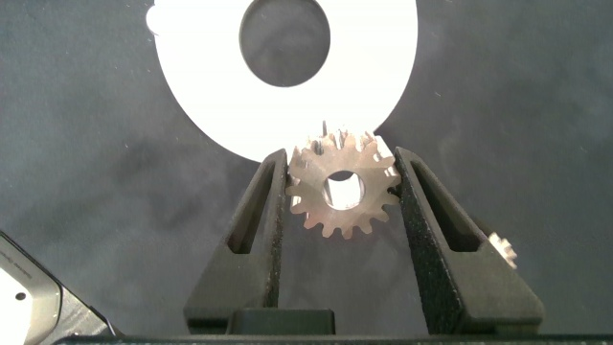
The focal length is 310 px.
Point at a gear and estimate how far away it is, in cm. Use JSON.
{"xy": [341, 204], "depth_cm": 11.5}
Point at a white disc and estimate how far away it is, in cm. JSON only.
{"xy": [261, 118], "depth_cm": 18.0}
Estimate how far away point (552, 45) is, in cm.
17.0
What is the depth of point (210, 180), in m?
0.196
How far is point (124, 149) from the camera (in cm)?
19.1
